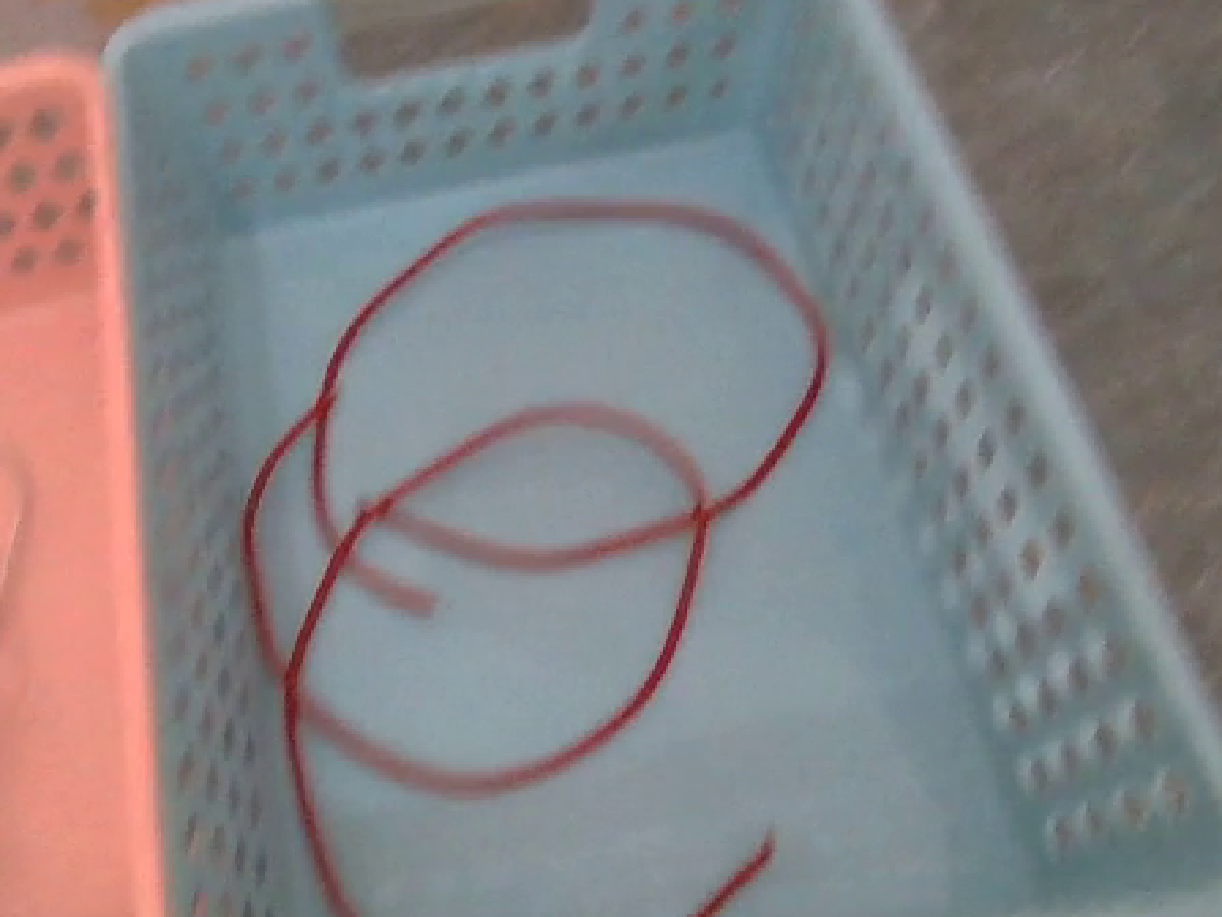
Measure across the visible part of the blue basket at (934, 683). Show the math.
Physical size ≈ 20.9 cm
Opposite edges: (152, 584), (1081, 420)
Size in the image = √((1081 - 152)² + (584 - 420)²) = 943 px
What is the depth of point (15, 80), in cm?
29.8
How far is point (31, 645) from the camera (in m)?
0.321
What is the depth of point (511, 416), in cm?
33.5
